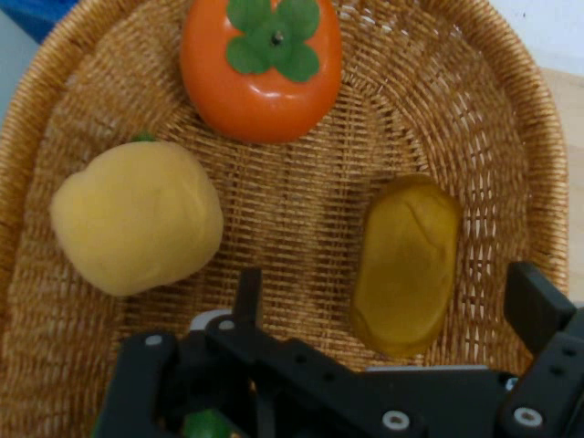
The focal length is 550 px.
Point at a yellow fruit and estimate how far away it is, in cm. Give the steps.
Position in the image: (138, 215)
Edge pixels: (67, 257), (209, 179)
Apparent size = sqrt((209 - 67)**2 + (257 - 179)**2) = 162 px
True size ~ 7.6 cm
Depth = focal length * true size / apparent size = 550 * 7.6 / 162 = 25.8 cm
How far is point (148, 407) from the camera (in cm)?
10.4
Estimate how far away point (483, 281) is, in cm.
28.2
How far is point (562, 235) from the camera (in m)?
0.241
